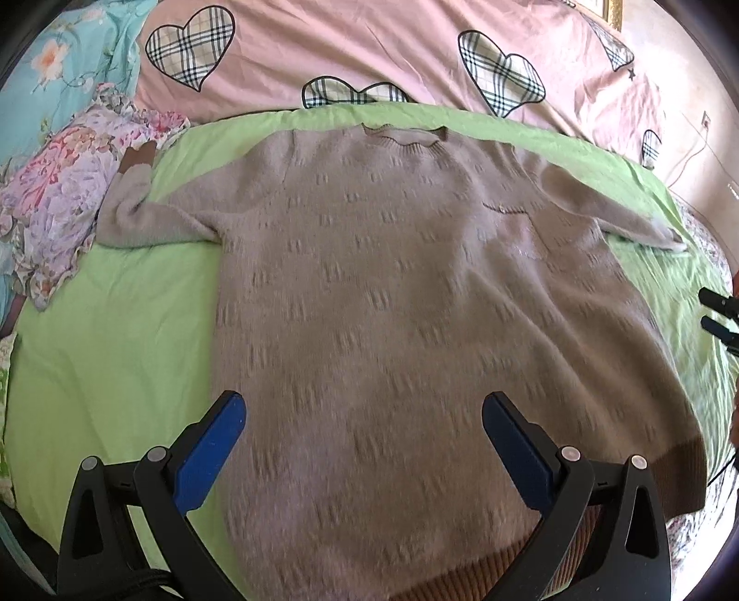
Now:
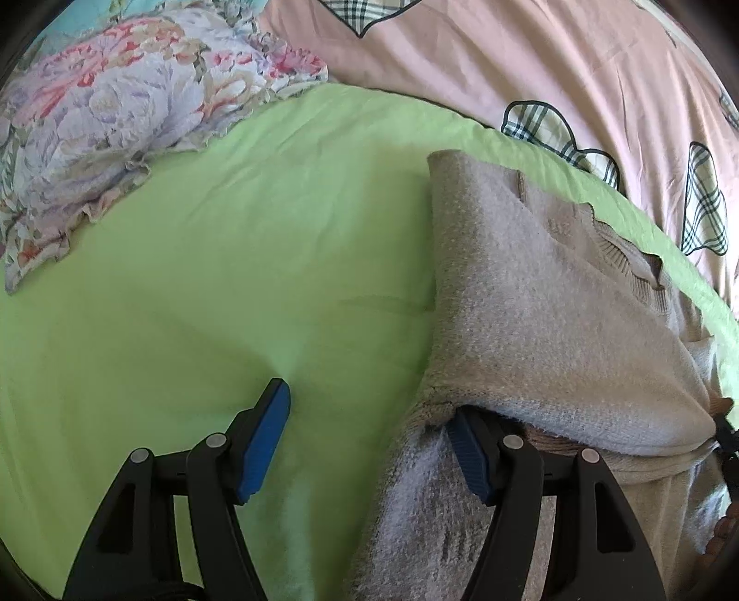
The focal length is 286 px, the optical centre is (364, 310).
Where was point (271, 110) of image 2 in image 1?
[162, 160]
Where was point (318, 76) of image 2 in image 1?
[184, 126]
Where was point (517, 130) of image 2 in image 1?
[316, 101]
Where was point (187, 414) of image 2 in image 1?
[156, 279]
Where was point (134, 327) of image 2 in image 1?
[128, 269]
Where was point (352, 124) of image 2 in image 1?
[206, 149]
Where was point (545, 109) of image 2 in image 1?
[322, 80]
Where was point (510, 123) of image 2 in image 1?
[308, 99]
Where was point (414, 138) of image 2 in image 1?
[240, 141]
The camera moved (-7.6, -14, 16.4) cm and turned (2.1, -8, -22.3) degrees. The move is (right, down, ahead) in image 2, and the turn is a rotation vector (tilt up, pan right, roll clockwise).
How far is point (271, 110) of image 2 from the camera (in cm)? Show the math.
Same point in image 1: (162, 160)
Lens distortion: too large to triangulate
Estimated depth ≈ 24.5 cm
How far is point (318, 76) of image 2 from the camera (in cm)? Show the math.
Same point in image 1: (184, 126)
Lens distortion: too large to triangulate
Estimated depth ≈ 28.6 cm
